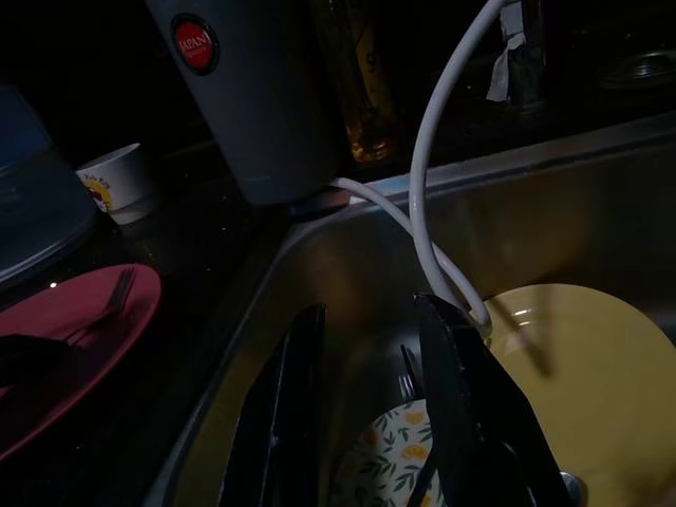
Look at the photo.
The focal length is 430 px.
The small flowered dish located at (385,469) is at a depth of 36 cm.
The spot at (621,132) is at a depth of 34 cm.
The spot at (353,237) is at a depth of 41 cm.
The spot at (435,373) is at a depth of 9 cm.
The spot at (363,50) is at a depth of 39 cm.
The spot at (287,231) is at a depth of 42 cm.
